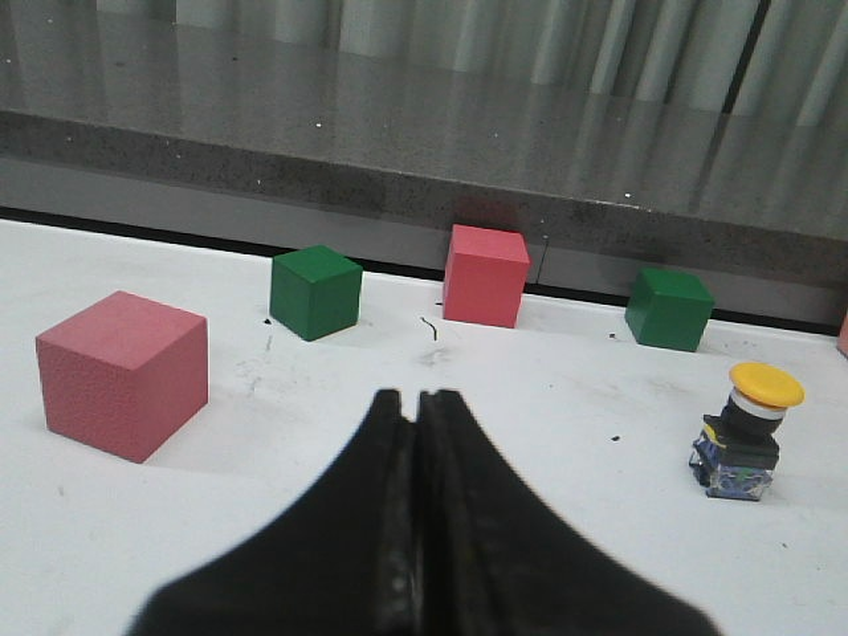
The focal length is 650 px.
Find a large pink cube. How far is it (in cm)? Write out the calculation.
Location: (125, 365)
Edge pixels: (36, 347), (206, 401)
Size in the image = sqrt((206 - 36)^2 + (401 - 347)^2) = 178 px
Actual size: about 9.5 cm
Depth = focal length * actual size / size in the image = 650 * 9.5 / 178 = 34.7 cm
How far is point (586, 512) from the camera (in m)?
0.360
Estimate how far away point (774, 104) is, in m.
1.142
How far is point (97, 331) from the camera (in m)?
0.340
